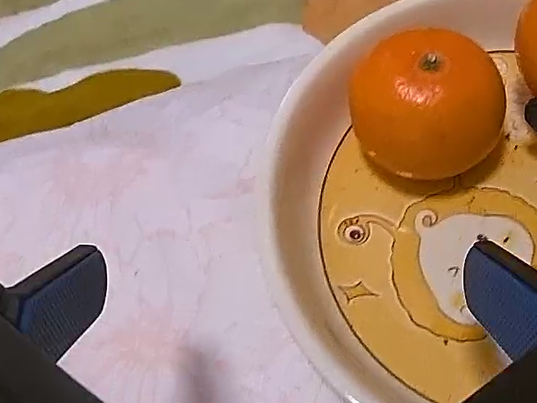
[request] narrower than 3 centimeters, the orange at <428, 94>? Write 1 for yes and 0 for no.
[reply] 0
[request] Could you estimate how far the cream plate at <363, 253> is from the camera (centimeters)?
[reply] Roughly 22.1 centimeters from the viewpoint.
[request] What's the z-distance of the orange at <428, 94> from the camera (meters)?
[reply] That's 0.212 meters.
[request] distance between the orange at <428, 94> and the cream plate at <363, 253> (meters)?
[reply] Somewhere around 0.062 meters.
